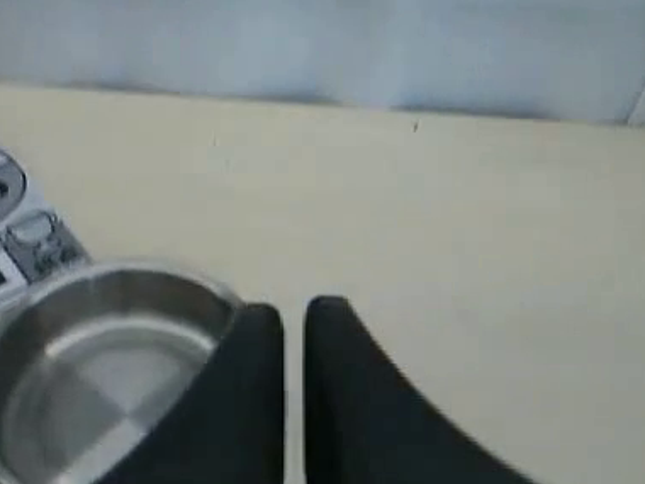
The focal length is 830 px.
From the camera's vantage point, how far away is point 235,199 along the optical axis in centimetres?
68.1

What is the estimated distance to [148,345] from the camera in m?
0.571

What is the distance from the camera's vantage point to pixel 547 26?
0.722 meters

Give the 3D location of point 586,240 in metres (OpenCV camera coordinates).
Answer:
(0.210, -0.003, 0.694)

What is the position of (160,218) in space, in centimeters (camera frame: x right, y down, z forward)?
(-12.9, -1.9, 65.7)

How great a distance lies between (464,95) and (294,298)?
0.932 feet

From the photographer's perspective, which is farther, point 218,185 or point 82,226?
point 218,185

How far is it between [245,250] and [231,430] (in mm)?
563

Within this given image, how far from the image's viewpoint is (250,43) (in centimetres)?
73.0

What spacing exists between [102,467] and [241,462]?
46.5 cm

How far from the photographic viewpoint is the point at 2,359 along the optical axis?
0.515 m

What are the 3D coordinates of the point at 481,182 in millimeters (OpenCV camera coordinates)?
(135, -52, 728)

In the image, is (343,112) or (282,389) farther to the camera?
(343,112)

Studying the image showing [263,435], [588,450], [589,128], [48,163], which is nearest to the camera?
[263,435]

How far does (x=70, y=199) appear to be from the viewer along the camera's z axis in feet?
2.168

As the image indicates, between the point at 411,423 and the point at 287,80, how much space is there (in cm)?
70.0

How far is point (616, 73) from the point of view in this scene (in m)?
0.761

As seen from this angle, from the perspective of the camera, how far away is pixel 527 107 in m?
0.790

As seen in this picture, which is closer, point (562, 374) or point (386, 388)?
point (386, 388)

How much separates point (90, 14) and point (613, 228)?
18.72 inches

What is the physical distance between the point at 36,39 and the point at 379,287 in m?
0.380

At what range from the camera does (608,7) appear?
709 mm

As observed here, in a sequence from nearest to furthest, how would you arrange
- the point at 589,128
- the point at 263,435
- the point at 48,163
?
the point at 263,435, the point at 48,163, the point at 589,128
